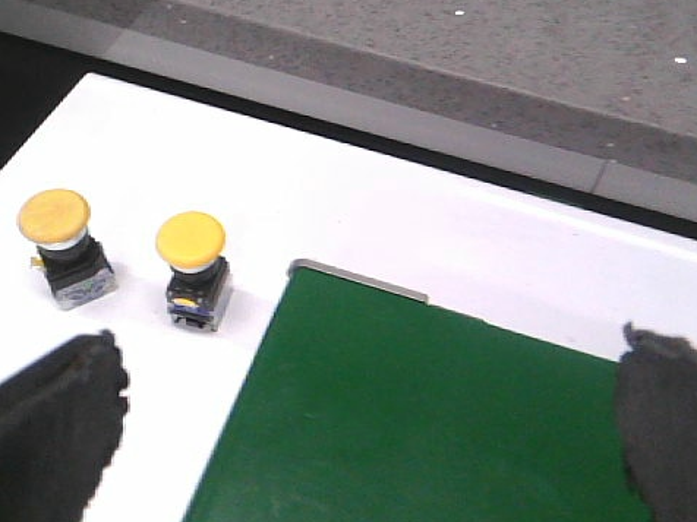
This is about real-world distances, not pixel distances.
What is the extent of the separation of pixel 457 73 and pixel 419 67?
26 millimetres

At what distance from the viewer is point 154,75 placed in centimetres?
58.4

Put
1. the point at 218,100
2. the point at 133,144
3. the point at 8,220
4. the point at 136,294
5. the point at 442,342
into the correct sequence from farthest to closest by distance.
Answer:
1. the point at 218,100
2. the point at 133,144
3. the point at 8,220
4. the point at 136,294
5. the point at 442,342

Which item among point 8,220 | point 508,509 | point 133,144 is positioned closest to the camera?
point 508,509

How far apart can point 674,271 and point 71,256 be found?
39.8cm

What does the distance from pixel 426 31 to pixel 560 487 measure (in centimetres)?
31.1

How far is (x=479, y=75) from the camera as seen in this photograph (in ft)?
1.537

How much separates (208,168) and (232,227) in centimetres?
5.9

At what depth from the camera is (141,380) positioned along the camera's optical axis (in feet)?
1.408

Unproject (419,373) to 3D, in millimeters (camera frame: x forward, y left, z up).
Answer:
(369, -36, -57)

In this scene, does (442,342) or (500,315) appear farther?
(500,315)

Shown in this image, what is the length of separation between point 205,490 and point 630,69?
1.245 ft

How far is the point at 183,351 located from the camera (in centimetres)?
44.2

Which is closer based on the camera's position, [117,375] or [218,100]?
[117,375]

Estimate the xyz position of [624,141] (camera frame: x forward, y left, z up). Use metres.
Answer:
(0.467, -0.183, 0.079)

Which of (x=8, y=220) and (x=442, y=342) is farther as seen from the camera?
(x=8, y=220)

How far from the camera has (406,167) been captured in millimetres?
547

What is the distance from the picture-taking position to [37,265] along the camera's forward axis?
43.0cm

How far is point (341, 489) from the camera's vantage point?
333mm

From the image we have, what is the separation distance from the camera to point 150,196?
51.3 cm

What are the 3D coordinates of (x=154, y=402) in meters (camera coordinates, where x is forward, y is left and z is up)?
(0.421, 0.110, -0.080)

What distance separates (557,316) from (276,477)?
0.228 m

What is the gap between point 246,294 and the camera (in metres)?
0.468
